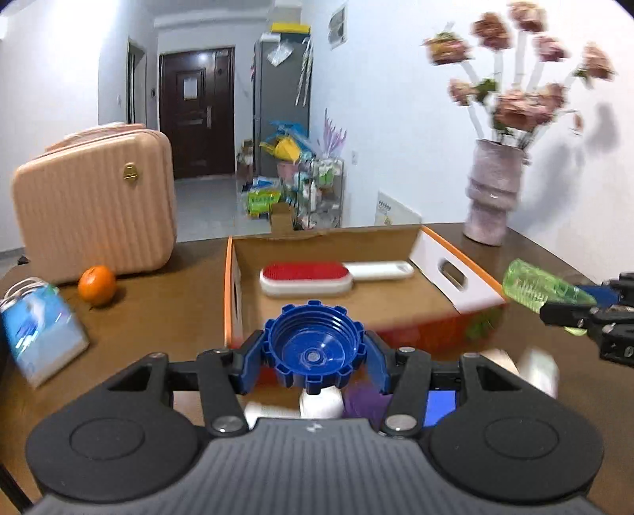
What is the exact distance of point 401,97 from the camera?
1.242m

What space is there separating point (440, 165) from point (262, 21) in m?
4.213

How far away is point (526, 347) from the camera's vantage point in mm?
322

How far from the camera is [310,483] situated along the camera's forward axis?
0.041 meters

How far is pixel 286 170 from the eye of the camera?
103.30 inches

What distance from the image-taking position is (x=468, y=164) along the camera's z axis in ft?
3.031

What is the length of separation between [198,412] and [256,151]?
2.988m

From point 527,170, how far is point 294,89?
258.3 centimetres

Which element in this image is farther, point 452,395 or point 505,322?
point 505,322

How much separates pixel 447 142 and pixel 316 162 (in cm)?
114.1

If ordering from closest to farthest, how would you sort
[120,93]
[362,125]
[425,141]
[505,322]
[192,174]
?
[505,322]
[425,141]
[362,125]
[120,93]
[192,174]

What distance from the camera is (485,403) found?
2.31 inches

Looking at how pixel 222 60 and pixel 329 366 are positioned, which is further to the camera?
pixel 222 60

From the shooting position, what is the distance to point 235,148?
4343mm

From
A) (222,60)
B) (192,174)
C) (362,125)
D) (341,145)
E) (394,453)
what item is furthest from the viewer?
(192,174)

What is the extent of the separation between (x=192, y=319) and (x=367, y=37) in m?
1.843

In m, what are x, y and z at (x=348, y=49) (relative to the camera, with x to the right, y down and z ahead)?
(0.229, -1.504, 1.674)

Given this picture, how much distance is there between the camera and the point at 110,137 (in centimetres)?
34.5

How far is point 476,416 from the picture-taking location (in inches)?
2.15

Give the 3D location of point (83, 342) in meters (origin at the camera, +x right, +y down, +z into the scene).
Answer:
(-0.298, 0.101, 0.283)

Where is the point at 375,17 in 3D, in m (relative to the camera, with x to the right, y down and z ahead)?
(0.348, -1.433, 1.247)

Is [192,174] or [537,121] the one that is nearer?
[537,121]

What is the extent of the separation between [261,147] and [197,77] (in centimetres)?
226.3
